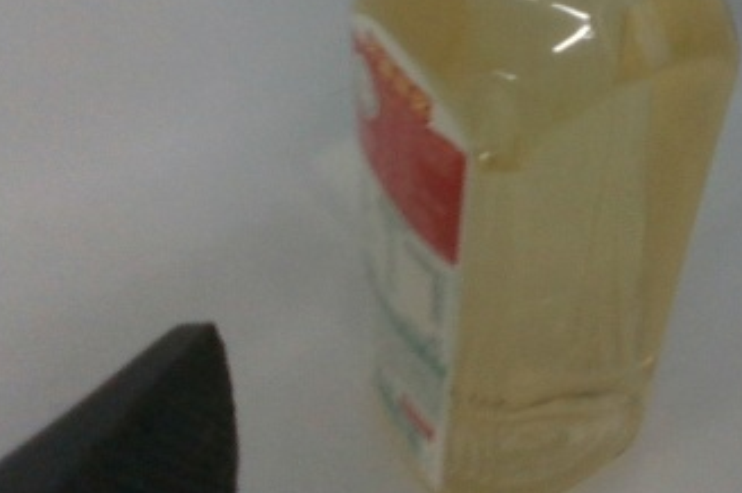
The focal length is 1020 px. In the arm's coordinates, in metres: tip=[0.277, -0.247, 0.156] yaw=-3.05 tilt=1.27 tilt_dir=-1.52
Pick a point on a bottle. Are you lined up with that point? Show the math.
Bottle: at (550, 170)
Spot straight below the gripper: below the image
Gap right in the image ≈ 0.005 m
Gap up in the image ≈ 0.066 m
Image right, in the arm's axes = (cos(yaw), sin(yaw)) = (cos(-3.05), sin(-3.05)) = (-0.996, -0.091)
Image up, in the arm's axes = (-sin(yaw), cos(yaw)) = (0.091, -0.996)
Move = gap right * image right + gap up * image up = 0.005 * (-0.996, -0.091) + 0.066 * (0.091, -0.996) = (0.001, -0.066) m
Goal = tip + move = (0.277, -0.247) + (0.001, -0.066) = (0.278, -0.313) m
Length of the move = sqrt(0.001^2 + (-0.066)^2) = 0.066 m
Lined up (within 0.02 m)? 0.066 >= 0.02, so no
